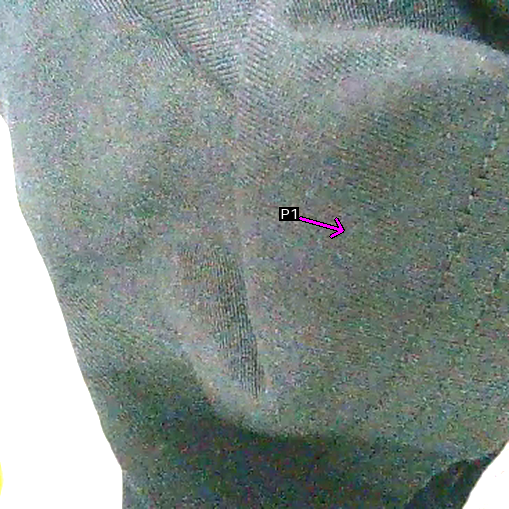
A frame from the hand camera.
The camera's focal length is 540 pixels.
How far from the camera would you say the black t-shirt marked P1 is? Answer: 2.9 in
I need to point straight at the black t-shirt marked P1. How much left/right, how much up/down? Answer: right: 0.4 in, then up: 1.6 in
